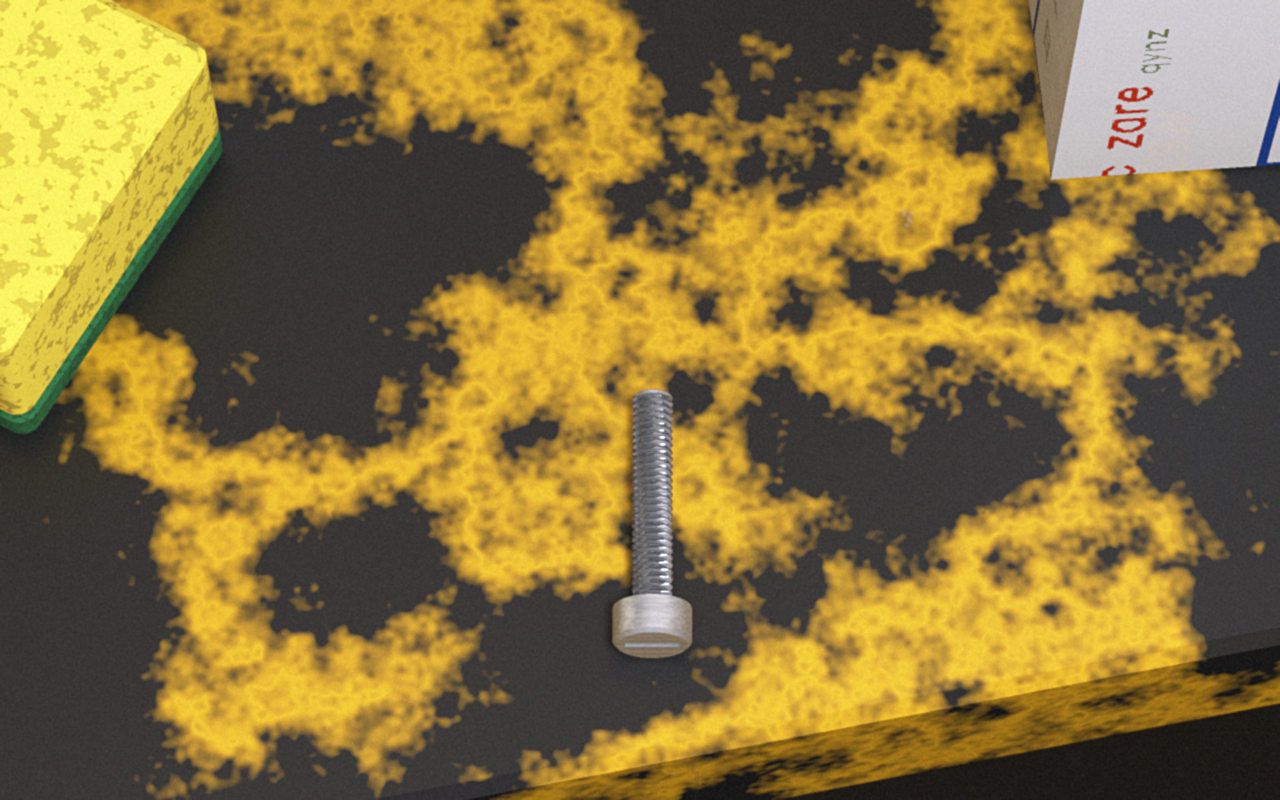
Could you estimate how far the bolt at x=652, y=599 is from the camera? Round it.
25 inches
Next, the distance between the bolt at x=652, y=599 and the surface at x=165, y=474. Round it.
3 inches
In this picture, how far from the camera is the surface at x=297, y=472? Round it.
26 inches
